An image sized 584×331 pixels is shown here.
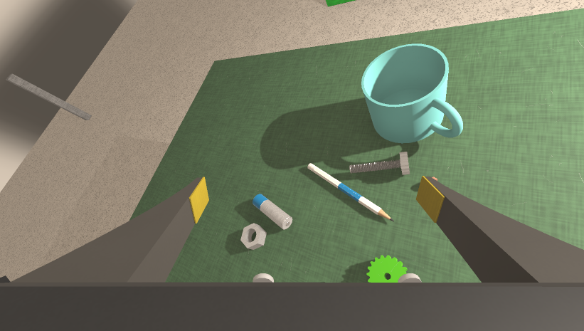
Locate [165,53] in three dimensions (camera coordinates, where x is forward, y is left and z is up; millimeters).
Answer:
(2449, 1284, 1134)

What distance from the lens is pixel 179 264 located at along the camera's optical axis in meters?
0.420

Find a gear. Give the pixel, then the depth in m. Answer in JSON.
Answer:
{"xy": [385, 268], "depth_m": 0.267}

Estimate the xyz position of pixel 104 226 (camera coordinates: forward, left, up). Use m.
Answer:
(1.647, 1.278, -0.417)

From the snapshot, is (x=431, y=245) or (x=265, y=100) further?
(x=265, y=100)

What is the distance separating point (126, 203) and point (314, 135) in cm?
173.6

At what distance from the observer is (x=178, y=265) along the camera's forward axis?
1.379 ft

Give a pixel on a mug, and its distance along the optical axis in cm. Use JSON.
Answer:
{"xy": [407, 85], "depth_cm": 35.4}

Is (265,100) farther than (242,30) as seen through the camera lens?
No

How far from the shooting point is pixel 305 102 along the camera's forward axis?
1.469 feet

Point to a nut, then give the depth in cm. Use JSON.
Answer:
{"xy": [249, 234], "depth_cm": 37.4}

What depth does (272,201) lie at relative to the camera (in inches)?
15.31

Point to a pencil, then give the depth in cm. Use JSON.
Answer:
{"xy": [349, 191], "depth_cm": 33.0}

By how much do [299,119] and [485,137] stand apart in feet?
0.870

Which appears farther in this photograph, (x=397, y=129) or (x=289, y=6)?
(x=289, y=6)

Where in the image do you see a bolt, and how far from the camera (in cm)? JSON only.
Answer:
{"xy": [383, 165], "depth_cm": 31.4}

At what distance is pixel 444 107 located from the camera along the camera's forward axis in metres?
0.255

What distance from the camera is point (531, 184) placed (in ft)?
0.839

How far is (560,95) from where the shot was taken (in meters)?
0.277

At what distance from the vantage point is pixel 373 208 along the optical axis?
30.7 centimetres

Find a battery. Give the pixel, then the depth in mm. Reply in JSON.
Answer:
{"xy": [272, 211], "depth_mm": 356}

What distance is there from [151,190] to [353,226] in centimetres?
45.9

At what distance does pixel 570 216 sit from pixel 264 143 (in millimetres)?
394
